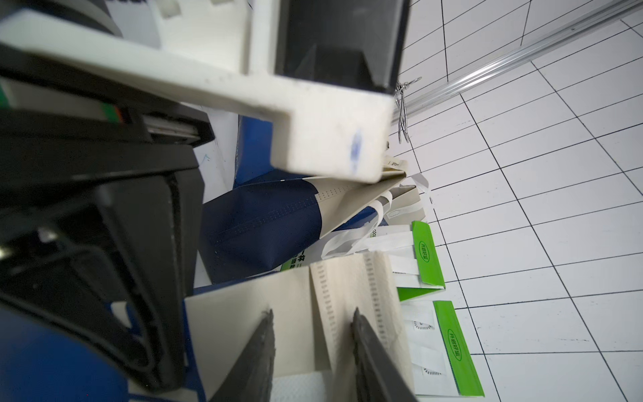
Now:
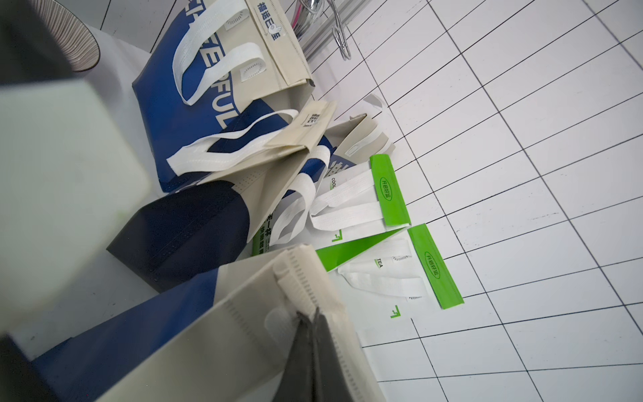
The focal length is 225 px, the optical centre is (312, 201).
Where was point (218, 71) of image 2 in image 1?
hidden
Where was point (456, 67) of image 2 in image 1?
[495, 178]
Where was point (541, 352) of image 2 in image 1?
out of view
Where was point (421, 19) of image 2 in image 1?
[467, 134]
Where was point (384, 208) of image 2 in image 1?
[421, 266]
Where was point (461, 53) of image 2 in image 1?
[500, 168]
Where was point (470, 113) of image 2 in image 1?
[503, 219]
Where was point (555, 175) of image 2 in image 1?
[586, 300]
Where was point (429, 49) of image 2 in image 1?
[473, 157]
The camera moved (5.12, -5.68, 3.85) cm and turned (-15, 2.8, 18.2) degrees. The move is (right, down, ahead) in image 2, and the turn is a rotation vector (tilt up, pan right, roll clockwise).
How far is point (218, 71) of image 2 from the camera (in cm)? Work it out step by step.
Same point in image 1: hidden, so can't triangulate
Estimated depth ≈ 25.6 cm
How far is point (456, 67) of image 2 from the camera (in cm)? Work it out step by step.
Same point in image 1: (495, 178)
Lens distortion: small, but non-square pixels can throw off triangulation
Estimated depth ≈ 46.6 cm
